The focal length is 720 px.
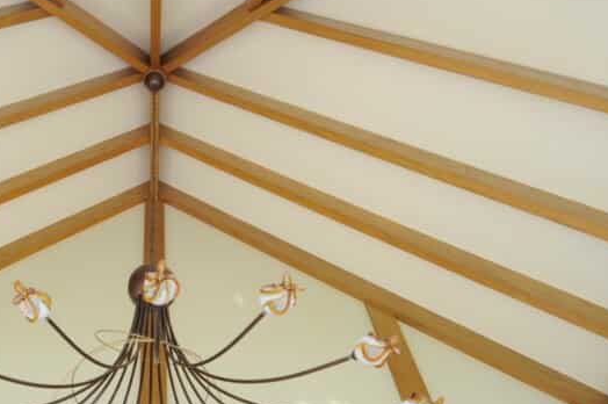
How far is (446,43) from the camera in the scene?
134 inches

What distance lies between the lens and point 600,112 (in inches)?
130

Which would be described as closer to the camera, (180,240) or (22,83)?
(22,83)

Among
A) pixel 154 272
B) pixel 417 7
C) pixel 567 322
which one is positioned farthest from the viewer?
pixel 567 322

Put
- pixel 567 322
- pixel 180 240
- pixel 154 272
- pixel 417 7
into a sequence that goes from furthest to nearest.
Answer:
1. pixel 180 240
2. pixel 567 322
3. pixel 417 7
4. pixel 154 272

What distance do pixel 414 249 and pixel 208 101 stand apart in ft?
4.69

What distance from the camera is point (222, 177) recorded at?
15.3 ft

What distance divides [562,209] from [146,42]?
2.21m

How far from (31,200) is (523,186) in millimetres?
2770

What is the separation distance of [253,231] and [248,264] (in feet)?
0.75

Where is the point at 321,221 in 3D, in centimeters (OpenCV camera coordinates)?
(9, 12, 448)

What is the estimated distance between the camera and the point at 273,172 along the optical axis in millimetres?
4422

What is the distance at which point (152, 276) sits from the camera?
203cm

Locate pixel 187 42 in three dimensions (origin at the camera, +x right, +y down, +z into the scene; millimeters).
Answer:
(-636, -854, 3903)

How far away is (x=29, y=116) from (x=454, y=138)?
216cm

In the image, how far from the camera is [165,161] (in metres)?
4.88

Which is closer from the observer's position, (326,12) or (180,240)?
(326,12)

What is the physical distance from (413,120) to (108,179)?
2.08m

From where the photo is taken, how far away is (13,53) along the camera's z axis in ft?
11.5

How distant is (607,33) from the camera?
3.12 meters

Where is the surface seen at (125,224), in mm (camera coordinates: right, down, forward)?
(-1258, 156, 4971)

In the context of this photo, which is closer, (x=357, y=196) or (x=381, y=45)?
(x=381, y=45)

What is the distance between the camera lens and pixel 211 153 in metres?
4.55
